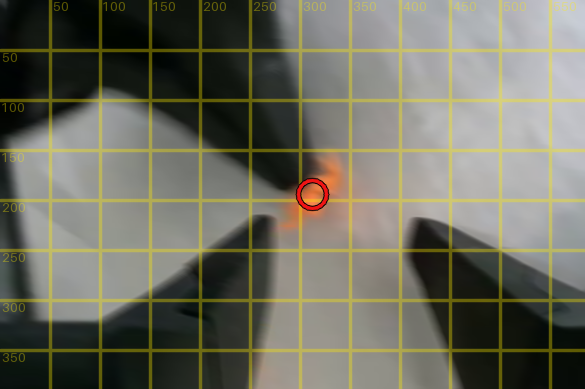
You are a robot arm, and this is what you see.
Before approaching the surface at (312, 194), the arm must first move 0.012 m left and 0.002 m up.
